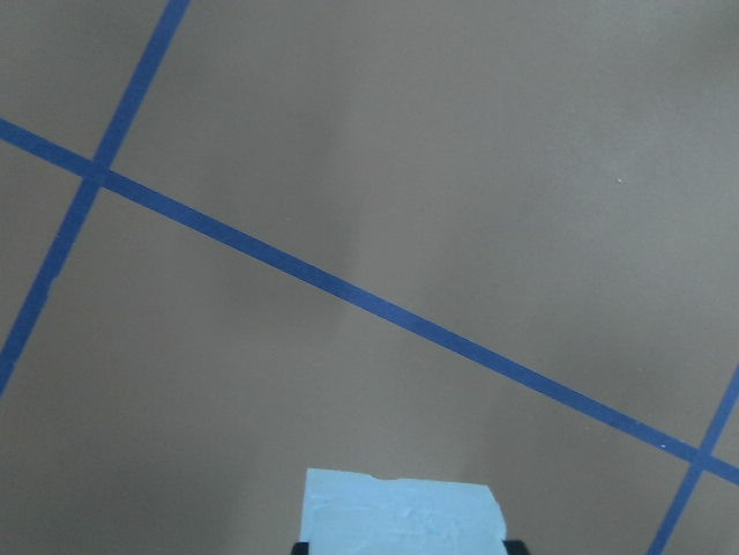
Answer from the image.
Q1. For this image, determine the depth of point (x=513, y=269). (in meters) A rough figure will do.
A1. about 0.32 m

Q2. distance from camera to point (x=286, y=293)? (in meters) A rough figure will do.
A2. about 0.30 m

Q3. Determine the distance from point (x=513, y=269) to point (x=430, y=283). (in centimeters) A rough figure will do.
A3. about 5 cm

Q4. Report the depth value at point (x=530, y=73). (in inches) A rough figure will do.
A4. about 12 in

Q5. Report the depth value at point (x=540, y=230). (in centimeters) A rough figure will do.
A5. about 32 cm

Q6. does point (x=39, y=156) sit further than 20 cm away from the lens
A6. yep

